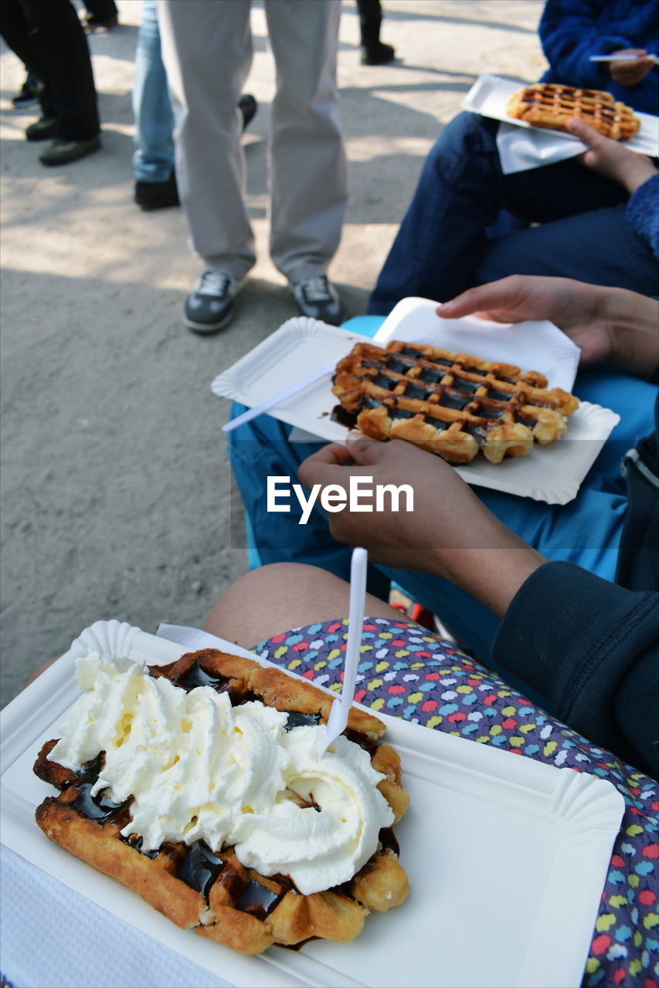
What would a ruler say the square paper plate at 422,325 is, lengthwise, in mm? 243 millimetres
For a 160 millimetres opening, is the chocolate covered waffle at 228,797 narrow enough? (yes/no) yes
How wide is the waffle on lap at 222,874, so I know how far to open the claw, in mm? 105 millimetres
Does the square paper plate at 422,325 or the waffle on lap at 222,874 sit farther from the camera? the square paper plate
